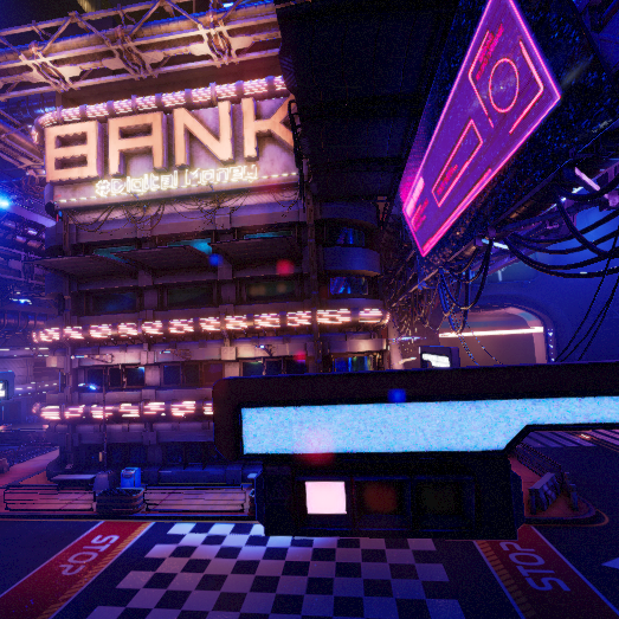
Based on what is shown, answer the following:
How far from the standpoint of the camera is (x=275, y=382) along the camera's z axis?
13.3ft

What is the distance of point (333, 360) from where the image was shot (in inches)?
840

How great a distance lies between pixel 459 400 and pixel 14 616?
50.0 feet

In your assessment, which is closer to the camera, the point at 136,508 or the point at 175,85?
the point at 136,508

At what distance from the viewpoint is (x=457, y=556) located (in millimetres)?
13468

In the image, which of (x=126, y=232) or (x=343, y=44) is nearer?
(x=343, y=44)

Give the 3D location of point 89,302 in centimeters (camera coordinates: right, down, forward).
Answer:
(-1404, -42, 2349)

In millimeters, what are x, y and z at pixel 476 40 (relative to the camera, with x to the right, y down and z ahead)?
(3581, -5792, 8503)

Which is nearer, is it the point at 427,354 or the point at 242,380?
the point at 242,380

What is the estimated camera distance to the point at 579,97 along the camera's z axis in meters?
6.48

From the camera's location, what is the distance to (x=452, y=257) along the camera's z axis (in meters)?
15.4

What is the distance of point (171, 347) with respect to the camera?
72.3 feet

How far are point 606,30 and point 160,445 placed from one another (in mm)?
24381

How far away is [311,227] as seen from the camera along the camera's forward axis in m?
21.8

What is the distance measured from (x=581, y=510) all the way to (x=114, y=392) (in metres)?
24.3

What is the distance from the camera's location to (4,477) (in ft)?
77.6

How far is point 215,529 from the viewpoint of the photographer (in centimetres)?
1604

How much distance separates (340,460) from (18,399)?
2147 inches

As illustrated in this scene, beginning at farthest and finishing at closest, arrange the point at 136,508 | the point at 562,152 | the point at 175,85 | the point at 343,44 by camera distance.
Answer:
the point at 175,85
the point at 136,508
the point at 343,44
the point at 562,152

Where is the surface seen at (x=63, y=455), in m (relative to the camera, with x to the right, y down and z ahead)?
(-15.74, 9.31, 23.25)

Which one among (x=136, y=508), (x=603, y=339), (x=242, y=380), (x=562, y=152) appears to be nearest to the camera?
(x=242, y=380)

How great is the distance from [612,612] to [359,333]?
14.5 m

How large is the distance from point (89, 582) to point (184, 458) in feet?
30.1
